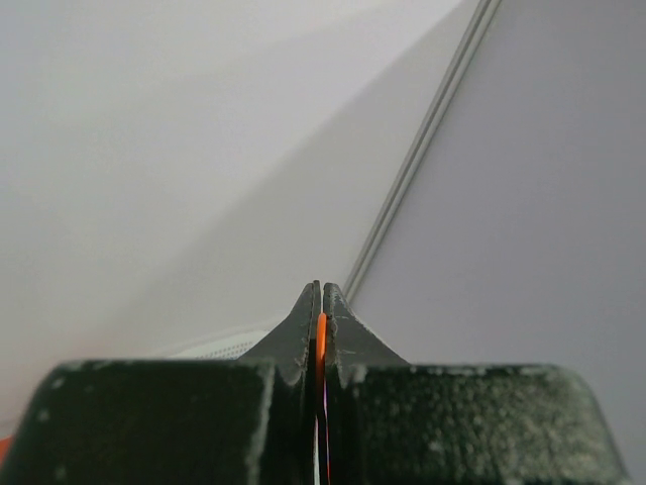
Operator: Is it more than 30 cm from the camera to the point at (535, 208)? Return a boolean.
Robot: true
